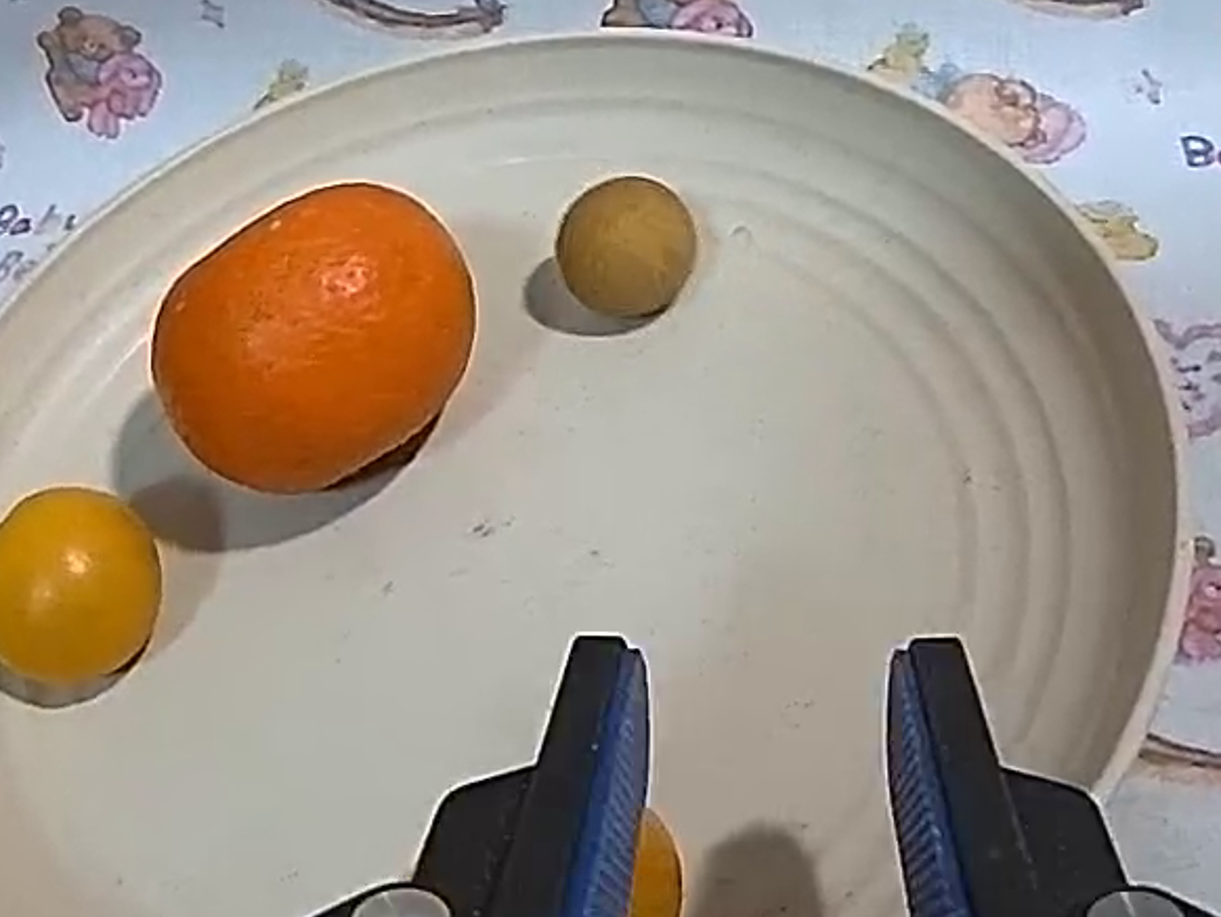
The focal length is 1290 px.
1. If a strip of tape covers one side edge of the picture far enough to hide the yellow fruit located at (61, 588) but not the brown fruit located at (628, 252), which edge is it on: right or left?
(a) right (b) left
(b) left
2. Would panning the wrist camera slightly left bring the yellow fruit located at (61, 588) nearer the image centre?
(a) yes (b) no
(a) yes
